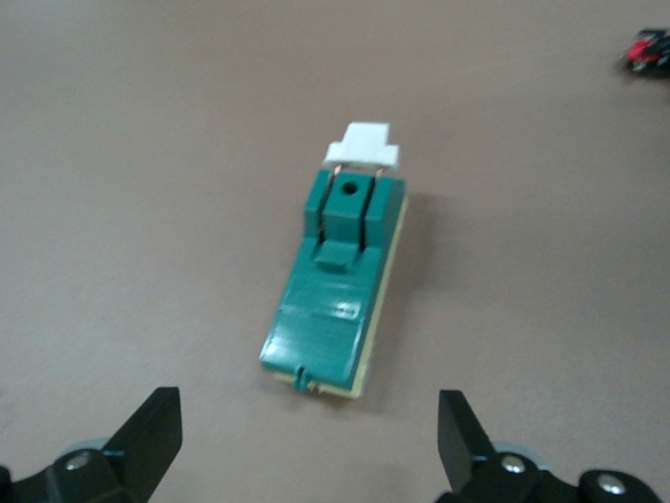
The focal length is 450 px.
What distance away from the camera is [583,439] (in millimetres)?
190

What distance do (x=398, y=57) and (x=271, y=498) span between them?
0.311 meters

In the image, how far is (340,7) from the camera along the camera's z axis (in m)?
0.397

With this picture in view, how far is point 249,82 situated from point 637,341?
31.9 centimetres

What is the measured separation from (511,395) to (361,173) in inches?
5.03

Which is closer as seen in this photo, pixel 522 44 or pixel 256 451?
pixel 256 451

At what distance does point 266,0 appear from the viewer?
425 millimetres

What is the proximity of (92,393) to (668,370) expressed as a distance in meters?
0.285

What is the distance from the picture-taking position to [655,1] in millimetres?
332

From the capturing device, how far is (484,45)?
0.338 m

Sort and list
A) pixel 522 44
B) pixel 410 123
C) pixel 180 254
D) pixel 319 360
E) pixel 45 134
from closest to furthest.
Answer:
pixel 319 360 < pixel 180 254 < pixel 410 123 < pixel 522 44 < pixel 45 134

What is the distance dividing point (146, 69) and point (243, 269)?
0.246 m

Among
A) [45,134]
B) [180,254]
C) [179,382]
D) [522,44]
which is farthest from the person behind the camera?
[45,134]

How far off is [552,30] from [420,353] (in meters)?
0.275

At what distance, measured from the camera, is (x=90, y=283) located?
279mm

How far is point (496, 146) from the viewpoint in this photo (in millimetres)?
283

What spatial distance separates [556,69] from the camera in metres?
0.311

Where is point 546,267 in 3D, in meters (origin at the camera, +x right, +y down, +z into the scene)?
(0.113, 0.008, 0.235)

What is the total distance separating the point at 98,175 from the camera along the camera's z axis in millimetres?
332

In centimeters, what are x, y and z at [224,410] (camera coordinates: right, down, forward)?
(-5.5, 7.9, 22.3)

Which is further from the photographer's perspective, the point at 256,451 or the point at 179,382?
the point at 179,382

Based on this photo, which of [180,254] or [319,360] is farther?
[180,254]

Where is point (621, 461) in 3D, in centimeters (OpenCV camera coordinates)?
(11.9, 8.7, 18.4)
